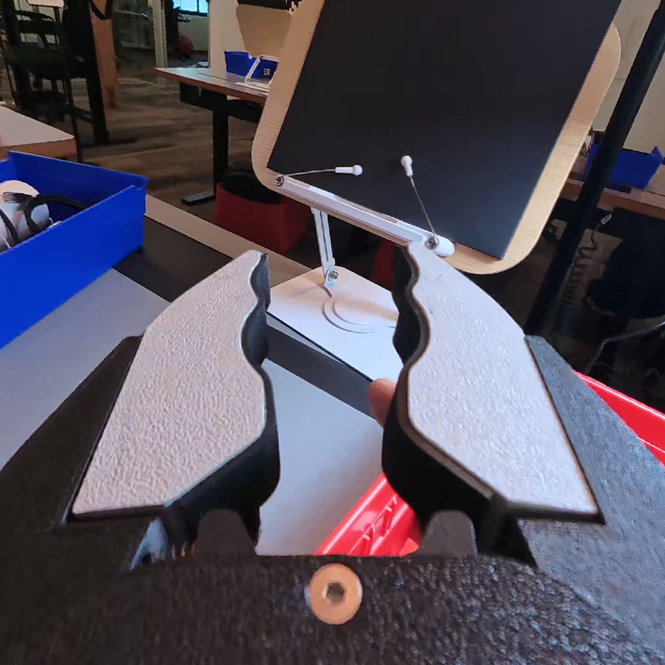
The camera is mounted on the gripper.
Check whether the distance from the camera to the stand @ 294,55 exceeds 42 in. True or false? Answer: false
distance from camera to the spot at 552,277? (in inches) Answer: approximately 49.4 in
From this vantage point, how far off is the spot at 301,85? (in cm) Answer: approximately 46.8 cm
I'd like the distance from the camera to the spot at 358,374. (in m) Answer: approximately 0.485 m
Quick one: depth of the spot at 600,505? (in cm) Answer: approximately 6.5 cm
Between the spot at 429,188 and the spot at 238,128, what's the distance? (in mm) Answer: approximately 4394 mm
